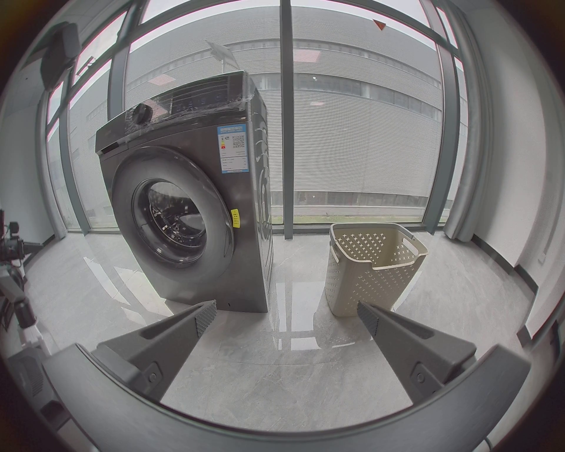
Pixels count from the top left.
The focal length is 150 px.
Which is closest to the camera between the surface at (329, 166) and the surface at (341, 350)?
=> the surface at (341, 350)
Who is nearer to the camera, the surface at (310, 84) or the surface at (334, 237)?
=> the surface at (334, 237)
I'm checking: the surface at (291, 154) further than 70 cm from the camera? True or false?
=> true
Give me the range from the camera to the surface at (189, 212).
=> approximately 44.0 cm
